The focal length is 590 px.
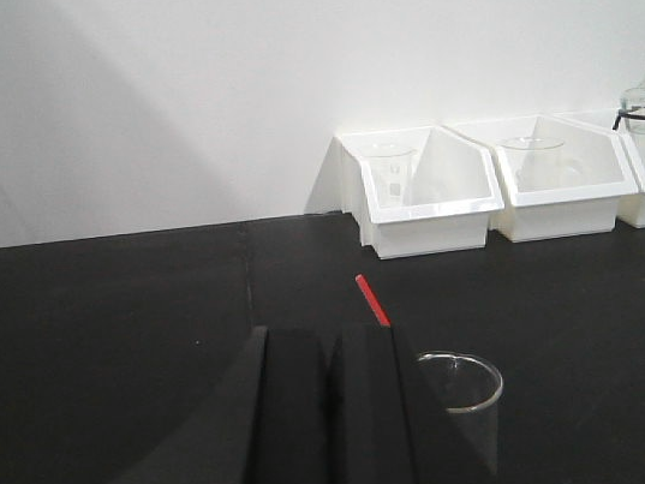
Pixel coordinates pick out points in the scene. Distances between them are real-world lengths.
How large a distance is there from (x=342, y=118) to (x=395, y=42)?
12.4cm

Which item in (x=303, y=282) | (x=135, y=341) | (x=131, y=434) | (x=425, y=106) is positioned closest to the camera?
(x=131, y=434)

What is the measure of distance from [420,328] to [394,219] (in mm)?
148

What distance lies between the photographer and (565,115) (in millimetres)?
868

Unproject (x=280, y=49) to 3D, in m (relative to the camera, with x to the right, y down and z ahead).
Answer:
(-0.056, -0.255, 0.777)

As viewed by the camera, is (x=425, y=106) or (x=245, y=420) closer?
(x=245, y=420)

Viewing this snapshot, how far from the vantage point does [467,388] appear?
1.124 ft

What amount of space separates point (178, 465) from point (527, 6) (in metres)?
0.869

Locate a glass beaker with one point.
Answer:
(461, 393)

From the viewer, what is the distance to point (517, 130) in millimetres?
857

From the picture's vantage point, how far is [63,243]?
0.807 meters

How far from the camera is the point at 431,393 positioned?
9.3cm

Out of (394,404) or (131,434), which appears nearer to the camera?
(394,404)

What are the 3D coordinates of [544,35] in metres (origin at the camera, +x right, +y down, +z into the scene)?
(0.313, -0.292, 0.826)

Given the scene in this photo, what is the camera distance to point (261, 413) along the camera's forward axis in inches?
3.49

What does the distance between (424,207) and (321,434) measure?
0.569 m

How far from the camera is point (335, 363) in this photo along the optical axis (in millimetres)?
102

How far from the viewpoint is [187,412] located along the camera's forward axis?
1.432ft
